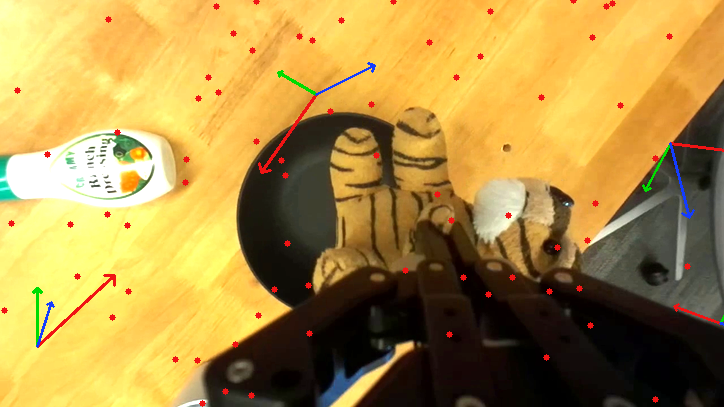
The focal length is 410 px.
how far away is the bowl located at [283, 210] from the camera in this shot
The picture puts the bowl located at [283, 210] at a depth of 0.364 metres.
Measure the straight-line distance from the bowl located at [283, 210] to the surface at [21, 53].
The distance separating the bowl located at [283, 210] and the surface at [21, 53] is roughly 0.239 metres.
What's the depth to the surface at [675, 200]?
The range from the camera to the surface at [675, 200] is 1.286 metres.
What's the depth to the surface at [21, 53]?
The surface at [21, 53] sits 0.331 metres from the camera.
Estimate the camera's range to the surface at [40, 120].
The surface at [40, 120] lies at roughly 0.340 metres from the camera.
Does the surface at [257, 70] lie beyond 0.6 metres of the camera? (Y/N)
N
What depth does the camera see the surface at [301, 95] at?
Measured from the camera, the surface at [301, 95] is 0.378 metres away.
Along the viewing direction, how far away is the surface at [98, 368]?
Seen from the camera, the surface at [98, 368] lies at a depth of 0.378 metres.
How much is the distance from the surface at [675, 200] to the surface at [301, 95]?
The surface at [675, 200] and the surface at [301, 95] sit about 1.368 metres from each other.
